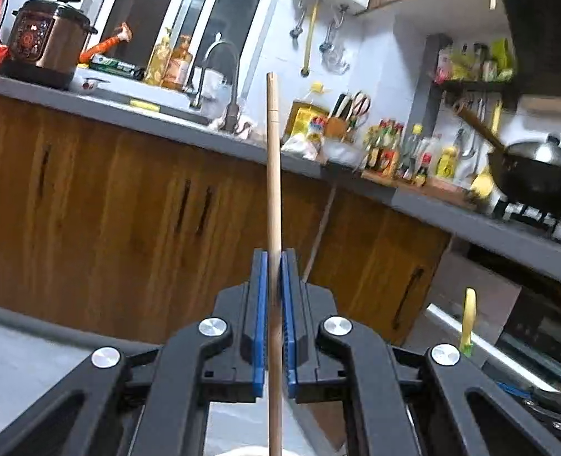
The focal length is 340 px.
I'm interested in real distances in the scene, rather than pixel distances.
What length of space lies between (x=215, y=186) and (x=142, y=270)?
1.074 feet

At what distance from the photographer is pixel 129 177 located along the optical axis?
2.745 feet

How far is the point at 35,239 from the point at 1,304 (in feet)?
0.968

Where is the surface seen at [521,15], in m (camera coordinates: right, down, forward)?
(0.786, -0.636, 0.728)

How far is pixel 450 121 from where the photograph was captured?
50.87 inches

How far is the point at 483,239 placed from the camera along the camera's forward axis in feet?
1.715

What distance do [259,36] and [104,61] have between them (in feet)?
2.369

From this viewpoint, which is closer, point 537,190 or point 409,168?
point 537,190

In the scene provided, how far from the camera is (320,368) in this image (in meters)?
0.076

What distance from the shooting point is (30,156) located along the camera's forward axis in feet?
2.361

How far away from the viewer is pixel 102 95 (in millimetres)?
1092

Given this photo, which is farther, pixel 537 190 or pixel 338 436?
pixel 338 436

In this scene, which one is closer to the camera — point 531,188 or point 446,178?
point 531,188

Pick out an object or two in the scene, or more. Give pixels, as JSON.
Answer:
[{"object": "thin wooden chopstick", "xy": [272, 203]}]

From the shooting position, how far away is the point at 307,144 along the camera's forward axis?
3.310ft

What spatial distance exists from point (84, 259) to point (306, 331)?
962 mm

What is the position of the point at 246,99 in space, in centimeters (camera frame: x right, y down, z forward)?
(-14.6, -55.4, 140.8)

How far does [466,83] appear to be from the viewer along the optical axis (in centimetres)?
108.7
